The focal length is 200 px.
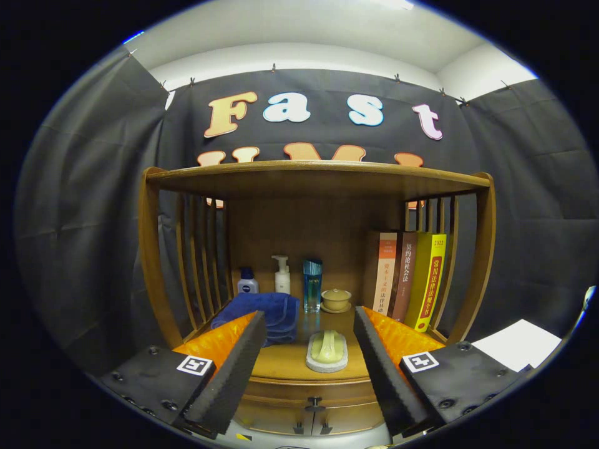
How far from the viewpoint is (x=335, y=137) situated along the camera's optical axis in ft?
2.723

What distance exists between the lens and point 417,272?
1.320 ft

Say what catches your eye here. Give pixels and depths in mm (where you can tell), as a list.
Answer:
- wooden cabinet (150, 249): 267 mm
- scrub brush (327, 350): 294 mm
- folded blue towel (269, 315)
- countertop (287, 362): 310 mm
- small lidded cup (336, 299): 511 mm

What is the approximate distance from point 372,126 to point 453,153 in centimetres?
49.5

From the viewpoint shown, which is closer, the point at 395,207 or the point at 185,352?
the point at 185,352

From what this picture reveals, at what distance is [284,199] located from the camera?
0.607 meters

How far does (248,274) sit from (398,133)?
0.965 metres

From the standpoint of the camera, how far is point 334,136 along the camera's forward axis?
830mm

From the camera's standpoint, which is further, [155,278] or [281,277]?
[281,277]

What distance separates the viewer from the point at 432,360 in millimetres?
53

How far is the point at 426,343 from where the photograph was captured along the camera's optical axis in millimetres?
75

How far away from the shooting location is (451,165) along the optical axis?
81.2cm

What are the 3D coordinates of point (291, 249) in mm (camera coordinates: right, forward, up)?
(-24, 607, -87)

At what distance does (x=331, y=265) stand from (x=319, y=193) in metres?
0.258

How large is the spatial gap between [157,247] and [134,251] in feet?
2.295

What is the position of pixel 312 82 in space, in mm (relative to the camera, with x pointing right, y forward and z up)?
(64, 852, 895)

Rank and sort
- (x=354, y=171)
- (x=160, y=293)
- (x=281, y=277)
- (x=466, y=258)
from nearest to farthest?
(x=354, y=171) → (x=160, y=293) → (x=281, y=277) → (x=466, y=258)

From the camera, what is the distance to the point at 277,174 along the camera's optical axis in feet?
0.938
